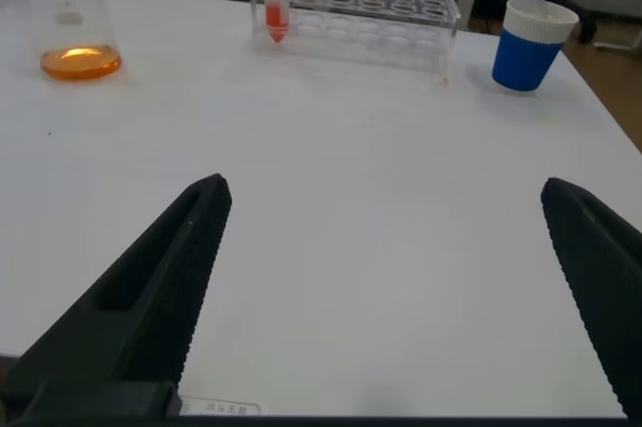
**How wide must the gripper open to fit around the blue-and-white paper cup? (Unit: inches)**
About 2.5 in, judging by the image.

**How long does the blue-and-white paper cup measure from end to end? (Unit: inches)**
close to 3.9 in

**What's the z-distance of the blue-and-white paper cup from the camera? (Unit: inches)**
About 16.5 in from the camera.

